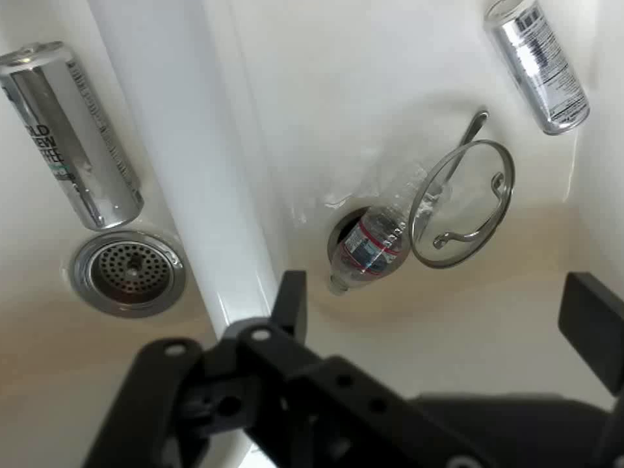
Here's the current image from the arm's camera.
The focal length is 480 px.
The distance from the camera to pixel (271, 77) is 16 inches.
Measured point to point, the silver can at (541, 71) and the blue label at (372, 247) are 9 inches apart.
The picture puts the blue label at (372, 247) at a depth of 20 inches.
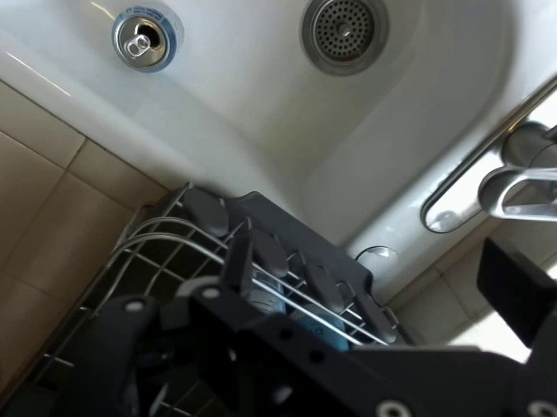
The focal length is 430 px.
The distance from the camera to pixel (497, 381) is 3 inches.
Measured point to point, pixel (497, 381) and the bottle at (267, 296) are 12 inches apart.
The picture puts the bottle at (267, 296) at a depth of 15 inches.
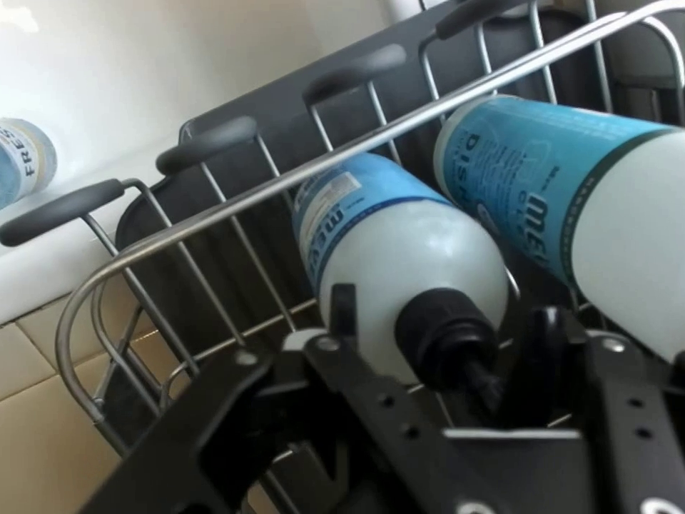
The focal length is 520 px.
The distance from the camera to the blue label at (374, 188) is 8 inches.
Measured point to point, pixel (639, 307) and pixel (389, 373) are 3 inches apart.
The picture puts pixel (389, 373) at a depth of 7 inches.
